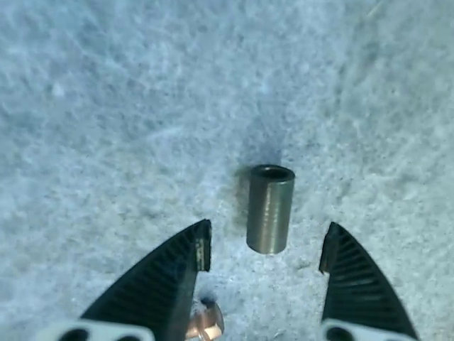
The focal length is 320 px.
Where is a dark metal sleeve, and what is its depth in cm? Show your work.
Location: (271, 208)
Edge pixels: (263, 254), (273, 165)
Span in pixels = √((273 - 263)² + (254 - 165)²) = 90 px
Actual span ≈ 3.7 cm
Distance = focal length × actual span / span in pixels = 320 × 3.7 / 90 = 13.2 cm
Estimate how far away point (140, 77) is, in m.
0.112
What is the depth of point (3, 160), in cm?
11.3
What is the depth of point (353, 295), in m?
0.088
